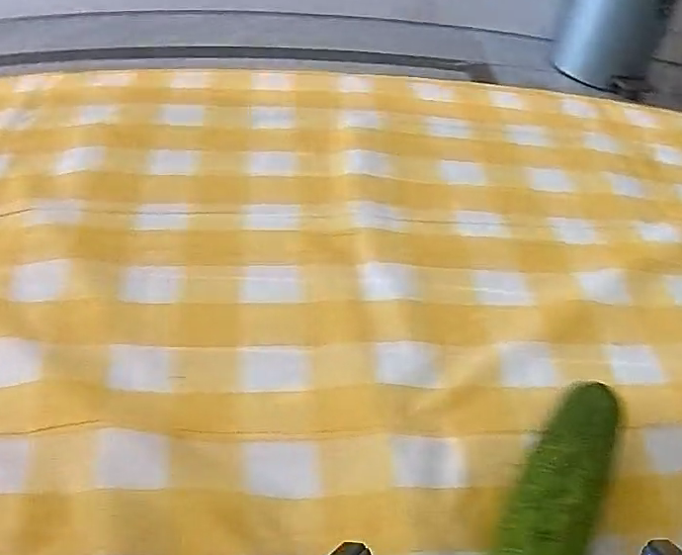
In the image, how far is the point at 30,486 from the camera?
273mm

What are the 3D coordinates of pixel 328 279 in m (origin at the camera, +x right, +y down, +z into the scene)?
(-0.006, 0.001, 0.381)

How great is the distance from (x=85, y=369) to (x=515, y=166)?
0.31m

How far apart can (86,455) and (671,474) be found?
259 mm

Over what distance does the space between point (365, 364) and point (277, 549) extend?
4.08 inches

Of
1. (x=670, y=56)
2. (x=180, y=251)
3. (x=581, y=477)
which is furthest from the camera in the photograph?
(x=670, y=56)

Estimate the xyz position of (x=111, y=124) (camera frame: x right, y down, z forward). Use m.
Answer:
(-0.158, -0.105, 0.478)

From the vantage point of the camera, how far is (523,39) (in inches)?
68.65

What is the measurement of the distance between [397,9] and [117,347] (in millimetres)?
1509

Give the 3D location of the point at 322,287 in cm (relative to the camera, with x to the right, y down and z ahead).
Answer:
(-0.9, 0.5, 37.7)

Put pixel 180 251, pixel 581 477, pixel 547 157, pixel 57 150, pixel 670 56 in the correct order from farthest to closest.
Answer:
pixel 670 56
pixel 547 157
pixel 57 150
pixel 180 251
pixel 581 477

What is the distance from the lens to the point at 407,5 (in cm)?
166.9

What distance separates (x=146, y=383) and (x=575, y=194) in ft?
0.99

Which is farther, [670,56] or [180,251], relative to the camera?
[670,56]

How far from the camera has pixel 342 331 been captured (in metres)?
0.35

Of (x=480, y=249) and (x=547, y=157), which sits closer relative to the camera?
(x=480, y=249)

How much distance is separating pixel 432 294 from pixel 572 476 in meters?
0.14

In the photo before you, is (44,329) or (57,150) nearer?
(44,329)

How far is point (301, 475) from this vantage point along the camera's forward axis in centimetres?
29.3

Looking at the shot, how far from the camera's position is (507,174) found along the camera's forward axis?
48.1cm

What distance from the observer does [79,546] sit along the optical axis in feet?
0.84

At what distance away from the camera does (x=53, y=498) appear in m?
0.27

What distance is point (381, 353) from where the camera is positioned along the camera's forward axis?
1.132ft
